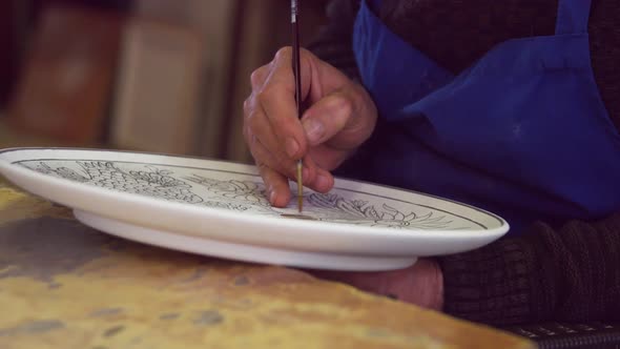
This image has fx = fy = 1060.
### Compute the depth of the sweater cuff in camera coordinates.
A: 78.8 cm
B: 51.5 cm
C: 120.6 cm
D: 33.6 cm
A

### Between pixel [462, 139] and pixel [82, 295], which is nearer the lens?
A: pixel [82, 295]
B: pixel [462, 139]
A

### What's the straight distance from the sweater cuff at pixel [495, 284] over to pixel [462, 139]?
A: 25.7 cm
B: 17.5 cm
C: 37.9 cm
B

